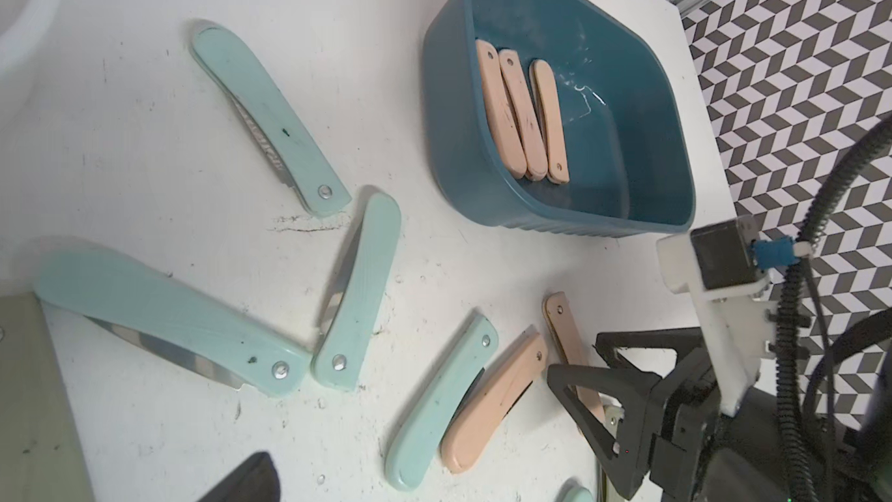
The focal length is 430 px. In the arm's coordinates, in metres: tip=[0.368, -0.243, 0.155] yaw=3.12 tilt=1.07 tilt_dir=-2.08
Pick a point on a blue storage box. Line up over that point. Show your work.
Blue storage box: pixel (625, 194)
Where the gripper would land: (274, 440)
Gap right in the picture ≈ 0.294 m
Gap up in the picture ≈ 0.197 m
Picture right, in the arm's axes = (cos(yaw), sin(yaw)) = (cos(3.12), sin(3.12)) = (-1.000, 0.022)
Picture up, in the arm's axes = (-sin(yaw), cos(yaw)) = (-0.022, -1.000)
Move = gap right * picture right + gap up * picture up = 0.294 * (-1.000, 0.022) + 0.197 * (-0.022, -1.000) = (-0.298, -0.191) m
Target = tip + move = (0.368, -0.243) + (-0.298, -0.191) = (0.070, -0.434) m
Distance to move = sqrt((-0.298)^2 + (-0.191)^2) = 0.354 m
Lined up already (within 0.02 m)? 0.354 >= 0.02, so no
